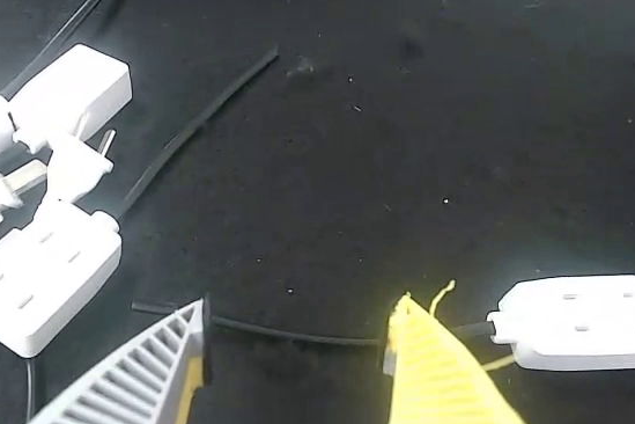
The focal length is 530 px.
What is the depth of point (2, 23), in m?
0.273
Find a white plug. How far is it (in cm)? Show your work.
Location: (563, 323)
Endpoints: (563, 276), (566, 370)
Span in pixels = √((566 − 563)² + (370 − 276)²) = 94 px
True span ≈ 3.4 cm
Depth = focal length × true span / span in pixels = 530 × 3.4 / 94 = 19.2 cm
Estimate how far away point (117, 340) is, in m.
0.186
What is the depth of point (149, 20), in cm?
28.4
